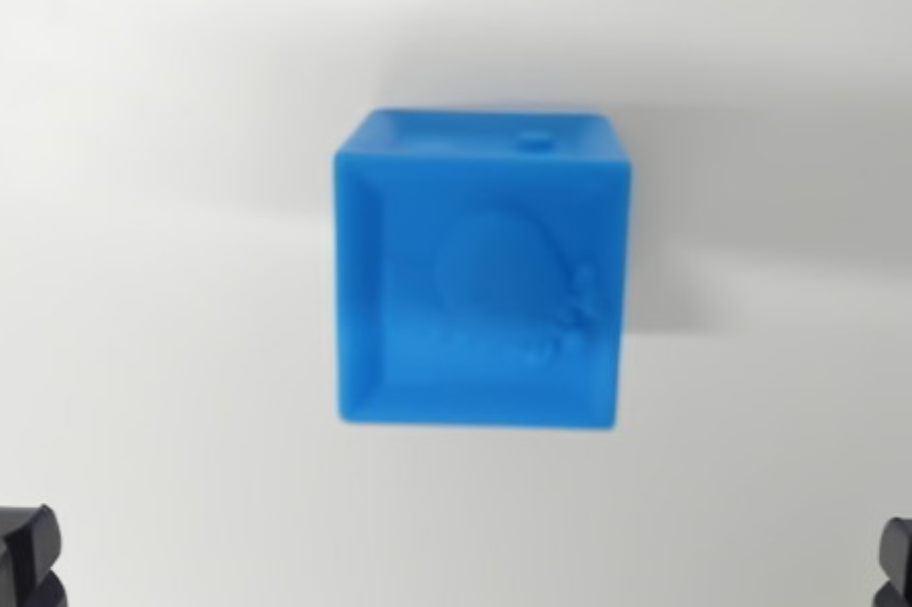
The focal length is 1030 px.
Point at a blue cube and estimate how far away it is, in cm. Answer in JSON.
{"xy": [482, 224], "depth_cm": 18.9}
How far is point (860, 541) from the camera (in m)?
0.26
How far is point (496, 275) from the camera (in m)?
0.19
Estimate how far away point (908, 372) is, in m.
0.25
